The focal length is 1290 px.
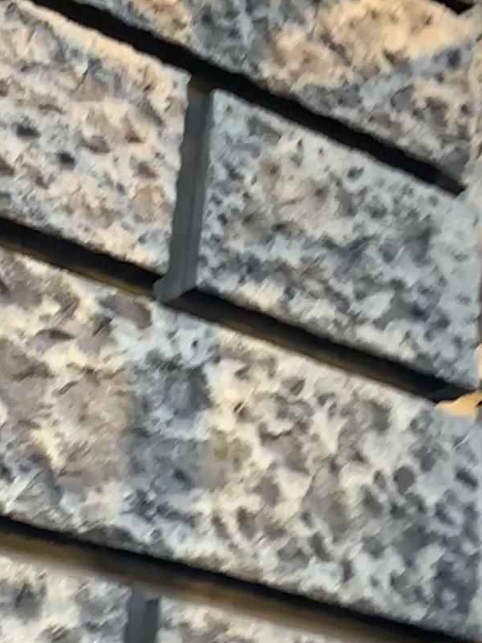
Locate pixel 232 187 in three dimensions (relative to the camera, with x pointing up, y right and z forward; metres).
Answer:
(0.27, -0.02, 2.54)

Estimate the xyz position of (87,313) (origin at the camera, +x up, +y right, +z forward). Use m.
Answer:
(0.01, -0.27, 2.23)

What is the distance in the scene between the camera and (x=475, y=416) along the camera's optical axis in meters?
2.76

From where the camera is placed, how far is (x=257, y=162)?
259 cm

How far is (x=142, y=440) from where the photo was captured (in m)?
2.22

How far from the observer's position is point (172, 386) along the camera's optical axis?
2.29m

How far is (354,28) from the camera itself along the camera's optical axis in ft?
9.44

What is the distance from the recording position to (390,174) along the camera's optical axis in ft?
9.13

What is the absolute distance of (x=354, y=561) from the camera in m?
2.39

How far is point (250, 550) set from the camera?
89.4 inches

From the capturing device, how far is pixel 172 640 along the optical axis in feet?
6.96
